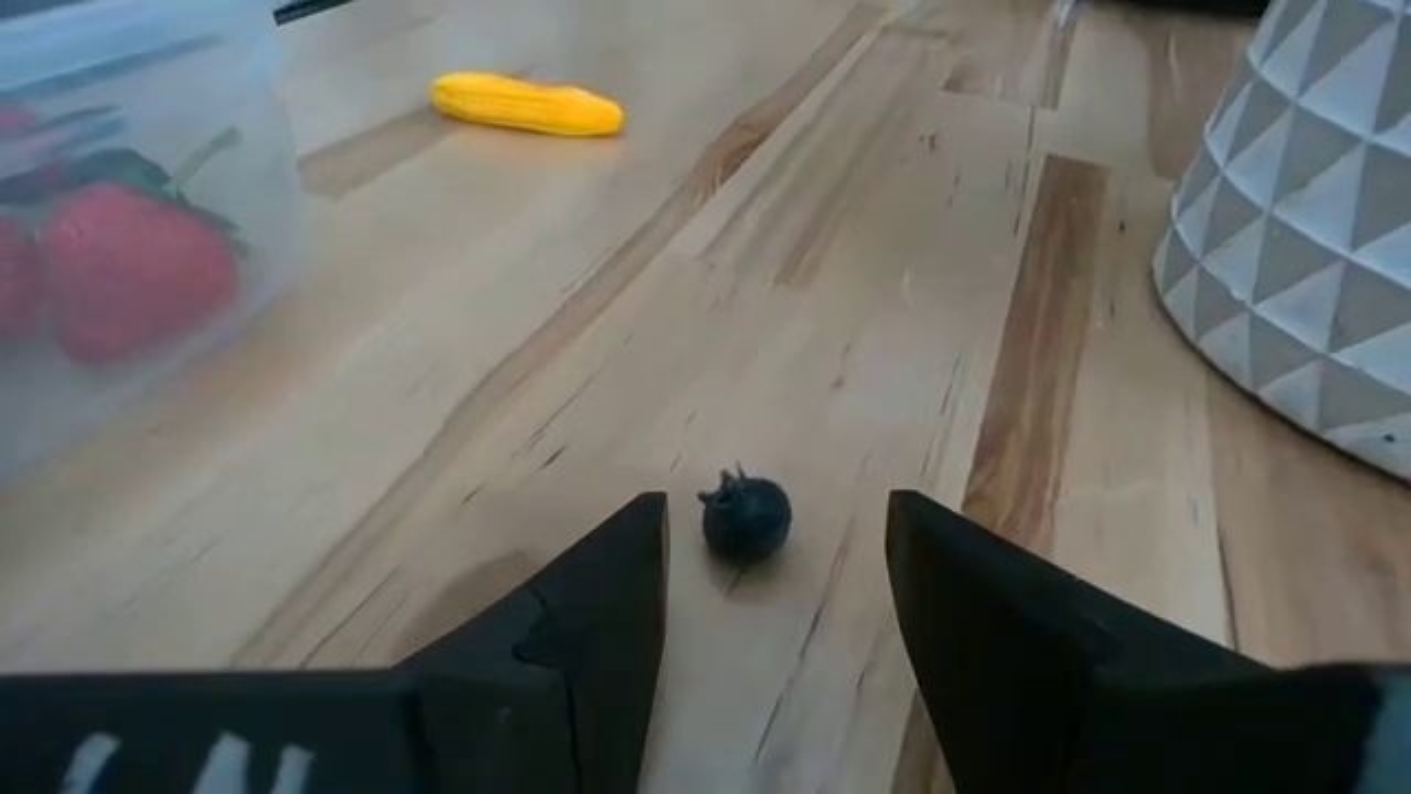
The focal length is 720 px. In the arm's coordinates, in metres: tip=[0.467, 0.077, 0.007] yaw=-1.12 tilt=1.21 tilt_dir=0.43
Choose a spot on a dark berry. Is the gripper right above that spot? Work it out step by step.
Dark berry: at (748, 519)
Spot straight below the gripper: (781, 563)
Gap right in the picture ≈ -0.006 m
Gap up in the picture ≈ 0.004 m
Picture right, in the arm's axes = (cos(yaw), sin(yaw)) = (cos(-1.12), sin(-1.12)) = (0.436, -0.900)
Picture up, in the arm's axes = (-sin(yaw), cos(yaw)) = (0.900, 0.436)
Move = gap right · picture right + gap up · picture up = -0.006 · (0.436, -0.900) + 0.004 · (0.900, 0.436) = (0.001, 0.007) m
Target = tip + move = (0.467, 0.077) + (0.001, 0.007) = (0.468, 0.084) m
Distance to move = √(0.001² + 0.007²) = 0.007 m
Lined up (within 0.02 m)? 0.007 < 0.02, so yes
